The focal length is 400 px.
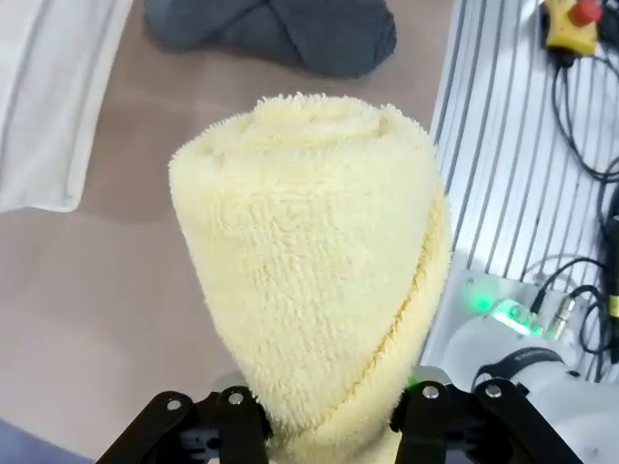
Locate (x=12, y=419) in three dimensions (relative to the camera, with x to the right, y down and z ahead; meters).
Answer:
(-0.394, 0.243, 0.385)

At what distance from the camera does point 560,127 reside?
1.651 ft

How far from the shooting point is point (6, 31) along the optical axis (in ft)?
0.86

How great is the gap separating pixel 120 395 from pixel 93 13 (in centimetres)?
37.8

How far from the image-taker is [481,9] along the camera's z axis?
1.587 feet

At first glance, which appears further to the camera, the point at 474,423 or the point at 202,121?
the point at 202,121

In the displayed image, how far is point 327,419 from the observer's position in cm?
10.1

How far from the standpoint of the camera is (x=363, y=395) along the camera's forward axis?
0.10 meters

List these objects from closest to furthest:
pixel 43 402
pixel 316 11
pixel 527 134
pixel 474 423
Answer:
pixel 474 423, pixel 316 11, pixel 43 402, pixel 527 134

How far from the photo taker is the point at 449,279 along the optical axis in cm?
51.9

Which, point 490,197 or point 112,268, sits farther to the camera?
point 490,197

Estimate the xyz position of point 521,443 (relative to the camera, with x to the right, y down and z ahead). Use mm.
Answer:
(49, 49, 75)

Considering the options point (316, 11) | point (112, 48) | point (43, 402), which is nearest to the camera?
point (316, 11)

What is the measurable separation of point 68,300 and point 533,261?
1.967ft

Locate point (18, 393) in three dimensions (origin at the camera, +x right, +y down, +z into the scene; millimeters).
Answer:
(-366, 199, 380)

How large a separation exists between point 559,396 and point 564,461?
1.059ft

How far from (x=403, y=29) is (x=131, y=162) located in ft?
0.94

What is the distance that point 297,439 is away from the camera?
0.343ft

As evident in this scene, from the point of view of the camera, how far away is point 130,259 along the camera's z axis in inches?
14.32

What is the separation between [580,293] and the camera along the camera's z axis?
528 mm

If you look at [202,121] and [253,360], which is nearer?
[253,360]

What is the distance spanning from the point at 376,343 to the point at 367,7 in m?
0.28

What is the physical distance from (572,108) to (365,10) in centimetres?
41.7
